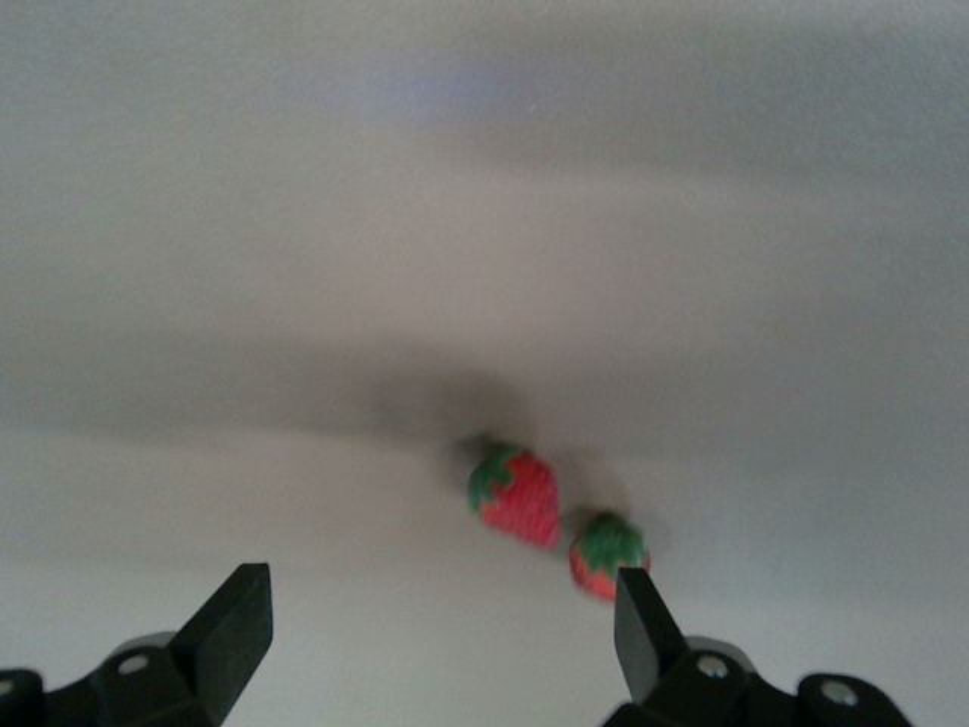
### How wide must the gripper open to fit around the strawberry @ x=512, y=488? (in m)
approx. 0.032 m

